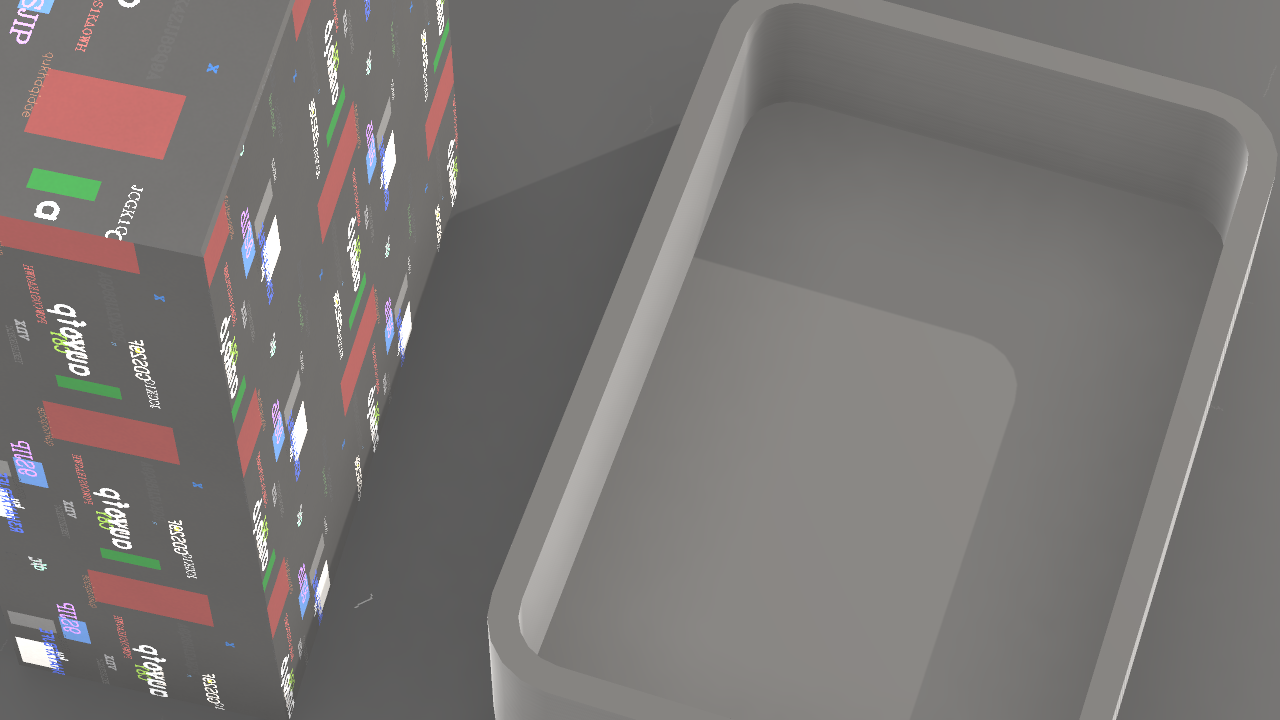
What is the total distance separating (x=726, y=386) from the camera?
940mm

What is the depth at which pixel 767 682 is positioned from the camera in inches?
35.32

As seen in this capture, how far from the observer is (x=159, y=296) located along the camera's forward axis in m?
0.733

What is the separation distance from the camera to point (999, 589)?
910mm

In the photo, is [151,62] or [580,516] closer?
[151,62]

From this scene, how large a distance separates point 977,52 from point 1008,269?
0.058m

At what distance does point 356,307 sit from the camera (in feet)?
2.863

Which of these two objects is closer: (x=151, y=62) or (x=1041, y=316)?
(x=151, y=62)

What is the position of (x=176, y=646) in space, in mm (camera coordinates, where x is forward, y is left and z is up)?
(871, 108, -67)

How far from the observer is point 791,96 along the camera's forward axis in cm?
98.3

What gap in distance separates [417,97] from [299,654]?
136mm

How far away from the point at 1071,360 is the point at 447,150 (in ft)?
0.547

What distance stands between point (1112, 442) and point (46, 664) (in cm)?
26.8

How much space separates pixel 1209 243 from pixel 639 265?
15.7 centimetres

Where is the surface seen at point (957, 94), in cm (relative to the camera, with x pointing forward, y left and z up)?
(95.9, -8.2, 6.8)

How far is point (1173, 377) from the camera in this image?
94.2 centimetres

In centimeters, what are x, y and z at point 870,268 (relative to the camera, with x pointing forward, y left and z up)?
(95.8, -5.9, 2.3)

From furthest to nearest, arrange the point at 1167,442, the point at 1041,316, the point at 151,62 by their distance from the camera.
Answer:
the point at 1041,316
the point at 1167,442
the point at 151,62

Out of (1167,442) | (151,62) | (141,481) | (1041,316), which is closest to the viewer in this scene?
(151,62)

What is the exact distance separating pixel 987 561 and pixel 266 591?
186mm

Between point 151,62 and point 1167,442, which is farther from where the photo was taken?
point 1167,442

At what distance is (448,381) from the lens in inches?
37.17

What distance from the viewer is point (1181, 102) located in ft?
3.059
